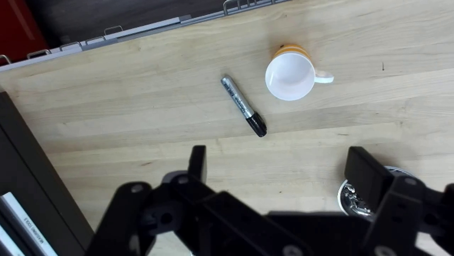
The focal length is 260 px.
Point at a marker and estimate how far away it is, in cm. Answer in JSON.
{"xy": [244, 105], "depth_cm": 49.6}
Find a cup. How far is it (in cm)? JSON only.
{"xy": [290, 76], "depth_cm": 39.3}
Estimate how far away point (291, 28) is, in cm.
43.1
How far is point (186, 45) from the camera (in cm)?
48.5
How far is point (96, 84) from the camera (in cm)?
57.5
